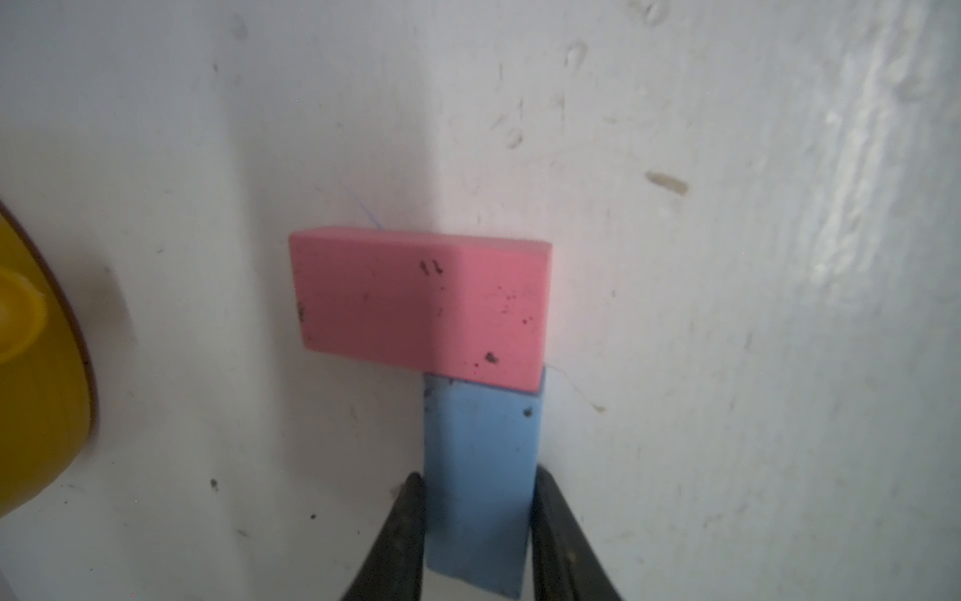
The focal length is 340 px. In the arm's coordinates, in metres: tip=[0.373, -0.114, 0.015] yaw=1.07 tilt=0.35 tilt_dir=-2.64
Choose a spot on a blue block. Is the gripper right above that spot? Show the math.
Blue block: at (480, 427)
Going straight down, the gripper lands at: (478, 484)
Offset right in the image ≈ 0.004 m
Offset up in the image ≈ 0.025 m
Image right, in the arm's axes = (cos(yaw), sin(yaw)) = (cos(1.07), sin(1.07)) = (0.480, 0.877)
Image up, in the arm's axes = (-sin(yaw), cos(yaw)) = (-0.877, 0.480)
Move = offset right × image right + offset up × image up = 0.004 × (0.480, 0.877) + 0.025 × (-0.877, 0.480) = (-0.020, 0.016) m
Target = tip + move = (0.373, -0.114) + (-0.020, 0.016) = (0.353, -0.098) m
Distance to move = √((-0.020)² + 0.016²) = 0.026 m
Lined up (within 0.02 m)? 0.026 ≥ 0.02, so no
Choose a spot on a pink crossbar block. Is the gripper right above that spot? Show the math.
Pink crossbar block: at (421, 304)
Going straight down, the gripper lands at: (478, 484)
Offset right in the image ≈ -0.009 m
Offset up in the image ≈ 0.052 m
Image right, in the arm's axes = (cos(yaw), sin(yaw)) = (cos(1.07), sin(1.07)) = (0.480, 0.877)
Image up, in the arm's axes = (-sin(yaw), cos(yaw)) = (-0.877, 0.480)
Move = offset right × image right + offset up × image up = -0.009 × (0.480, 0.877) + 0.052 × (-0.877, 0.480) = (-0.050, 0.017) m
Target = tip + move = (0.373, -0.114) + (-0.050, 0.017) = (0.323, -0.097) m
Distance to move = √((-0.050)² + 0.017²) = 0.053 m
Lined up (within 0.02 m)? 0.053 ≥ 0.02, so no
